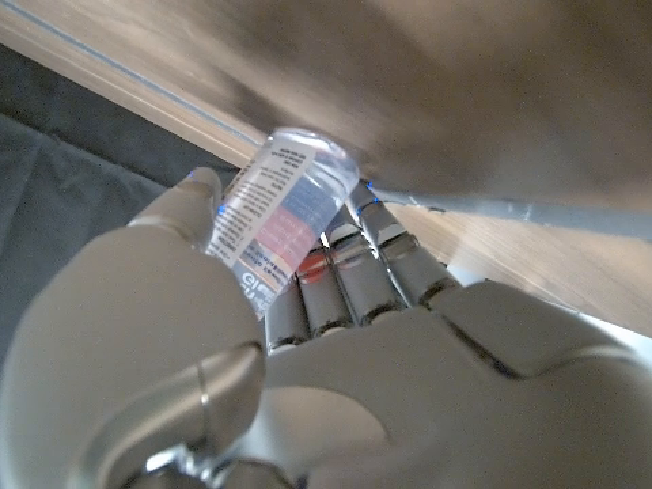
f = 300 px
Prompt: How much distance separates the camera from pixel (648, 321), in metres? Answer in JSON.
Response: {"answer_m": 0.19}

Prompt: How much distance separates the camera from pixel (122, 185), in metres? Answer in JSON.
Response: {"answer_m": 0.40}

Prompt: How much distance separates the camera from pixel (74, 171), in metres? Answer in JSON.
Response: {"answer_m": 0.38}

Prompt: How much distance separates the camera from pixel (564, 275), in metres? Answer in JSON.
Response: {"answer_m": 0.18}

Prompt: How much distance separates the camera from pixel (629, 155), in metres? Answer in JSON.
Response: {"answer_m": 0.06}

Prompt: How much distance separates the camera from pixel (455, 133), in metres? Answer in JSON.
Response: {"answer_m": 0.08}

